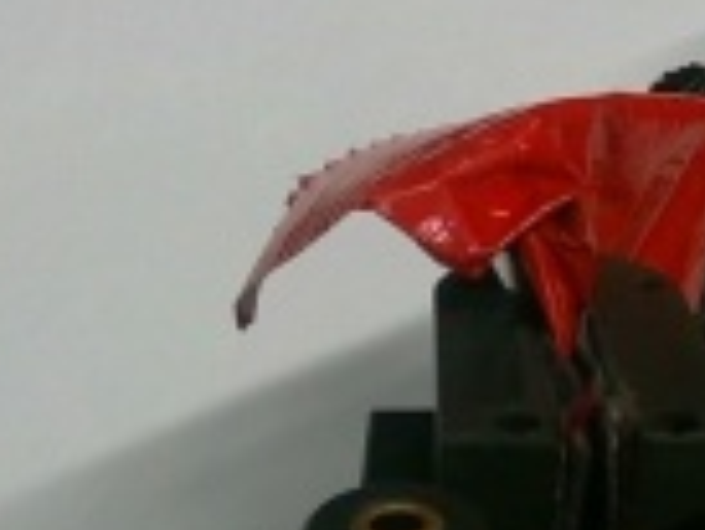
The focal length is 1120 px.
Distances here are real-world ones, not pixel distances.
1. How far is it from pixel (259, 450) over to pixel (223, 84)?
10.9 cm
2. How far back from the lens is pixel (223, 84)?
29.3 cm
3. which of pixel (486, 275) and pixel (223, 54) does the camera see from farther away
pixel (223, 54)
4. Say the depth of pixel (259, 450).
22.3 cm
